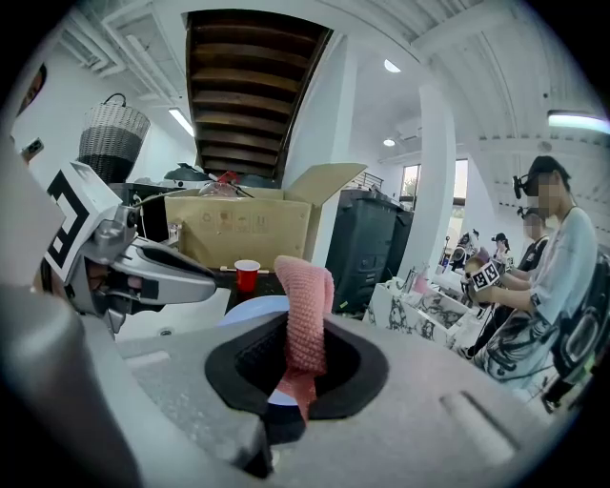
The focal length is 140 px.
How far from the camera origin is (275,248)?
1.713 feet

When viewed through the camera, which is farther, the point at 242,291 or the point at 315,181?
the point at 315,181

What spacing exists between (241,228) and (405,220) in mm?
1444

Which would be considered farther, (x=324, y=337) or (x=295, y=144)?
(x=295, y=144)

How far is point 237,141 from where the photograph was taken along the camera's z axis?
168.9 cm

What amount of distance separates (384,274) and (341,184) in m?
1.045

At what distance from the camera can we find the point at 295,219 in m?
0.497

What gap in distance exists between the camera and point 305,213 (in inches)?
19.52

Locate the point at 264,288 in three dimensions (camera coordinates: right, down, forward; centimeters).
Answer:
(-12.3, 15.2, 44.4)

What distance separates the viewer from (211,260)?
482mm

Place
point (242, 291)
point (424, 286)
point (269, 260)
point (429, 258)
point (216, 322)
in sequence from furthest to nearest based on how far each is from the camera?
1. point (429, 258)
2. point (424, 286)
3. point (269, 260)
4. point (242, 291)
5. point (216, 322)

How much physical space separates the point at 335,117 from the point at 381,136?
9.064 feet

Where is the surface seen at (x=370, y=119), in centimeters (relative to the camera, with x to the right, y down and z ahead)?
(129.1, -231.8, 211.5)

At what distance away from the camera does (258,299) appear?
1.072 ft

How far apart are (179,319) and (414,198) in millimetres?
4102

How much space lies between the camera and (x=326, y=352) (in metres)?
0.066

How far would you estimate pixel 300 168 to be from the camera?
131.6cm
